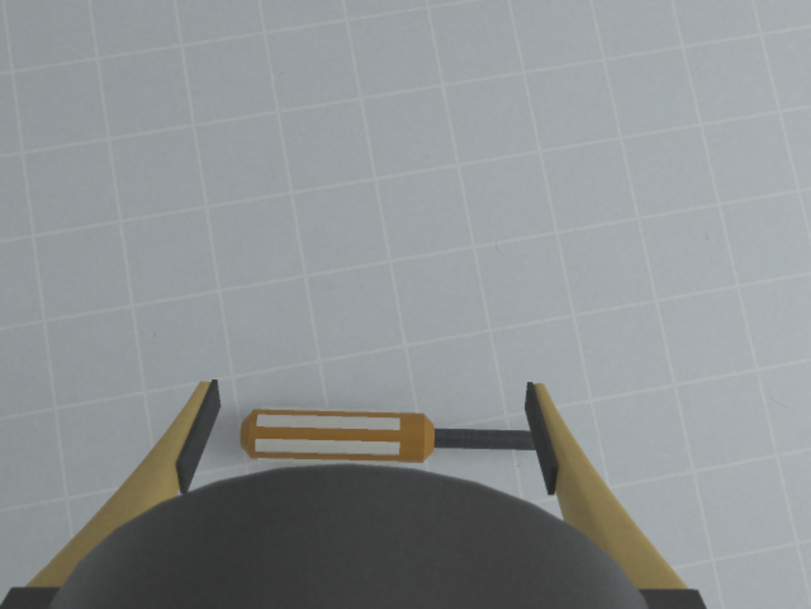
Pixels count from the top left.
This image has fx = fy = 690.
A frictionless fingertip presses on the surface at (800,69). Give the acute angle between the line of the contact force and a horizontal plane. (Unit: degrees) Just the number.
90
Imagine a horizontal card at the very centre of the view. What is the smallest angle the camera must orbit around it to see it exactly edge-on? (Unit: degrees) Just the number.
84
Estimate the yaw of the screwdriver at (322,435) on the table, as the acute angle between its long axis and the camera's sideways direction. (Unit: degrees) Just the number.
2
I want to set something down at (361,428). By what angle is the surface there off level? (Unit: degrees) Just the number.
9
